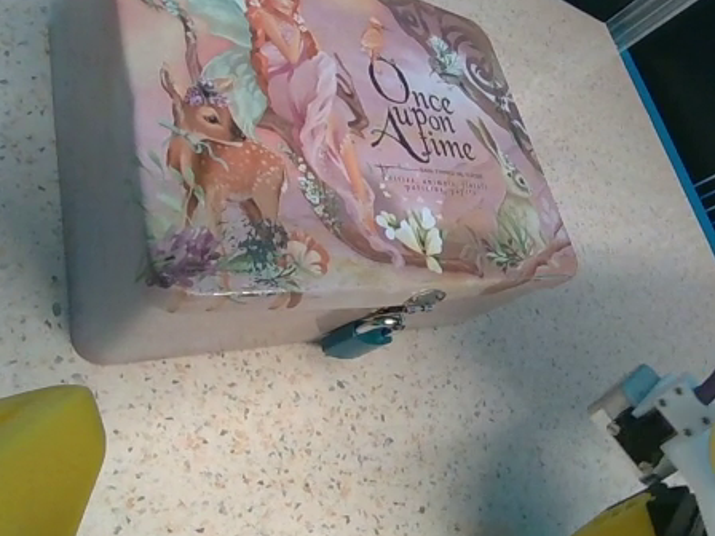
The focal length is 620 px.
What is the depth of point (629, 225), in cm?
61.8
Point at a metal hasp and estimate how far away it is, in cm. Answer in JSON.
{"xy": [369, 332], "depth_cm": 28.8}
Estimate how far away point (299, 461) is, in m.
0.279
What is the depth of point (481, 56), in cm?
38.8
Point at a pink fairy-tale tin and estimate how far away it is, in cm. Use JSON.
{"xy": [297, 152], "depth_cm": 24.7}
